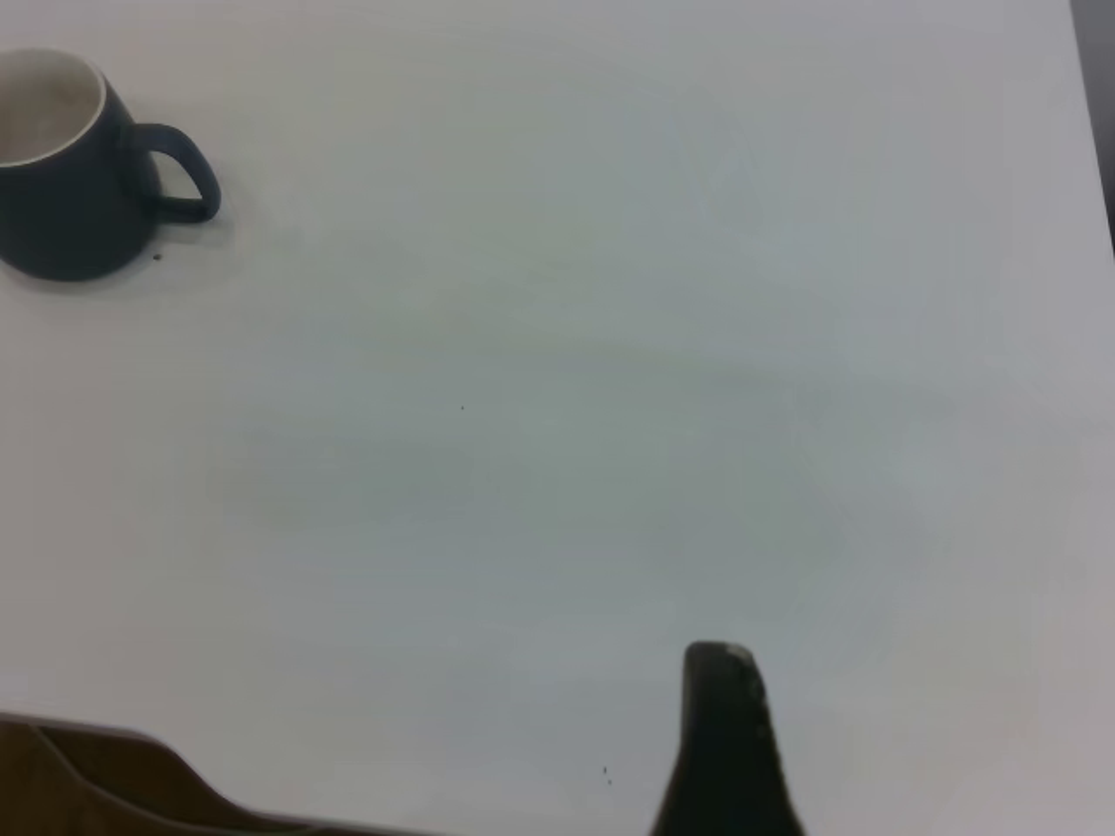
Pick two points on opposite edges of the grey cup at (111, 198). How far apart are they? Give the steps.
Actual size ~ 9.9 cm
Opposite edges: (111, 86), (111, 274)
Size in the image = 274 - 86 = 188 px
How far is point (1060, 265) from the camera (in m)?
0.581
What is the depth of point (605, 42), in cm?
66.1
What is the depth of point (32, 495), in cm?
50.5
